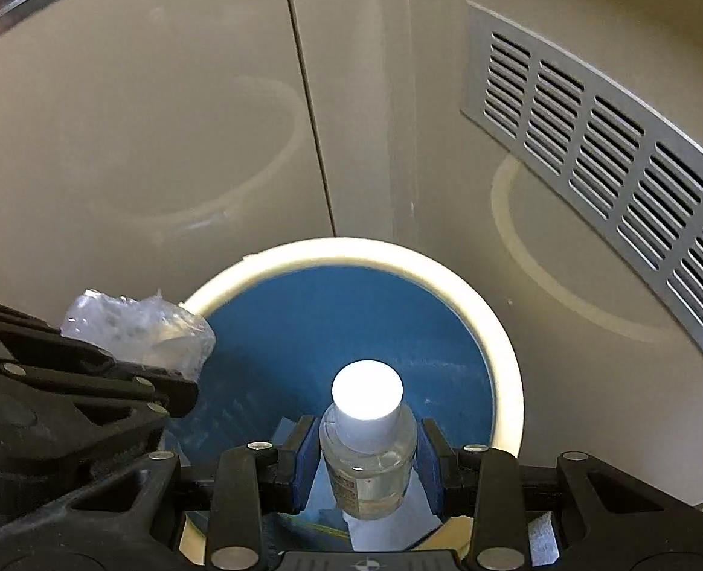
- Let me know the depth of the spot at (54, 285). (Unit: centimetres) Number only.
= 33.4
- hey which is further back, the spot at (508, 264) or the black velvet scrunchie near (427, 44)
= Not in this picture
- Is the grey slotted vent grille near (633, 172) nearer the camera than the spot at (569, 319), or is it the reverse?
= grey slotted vent grille near (633, 172)
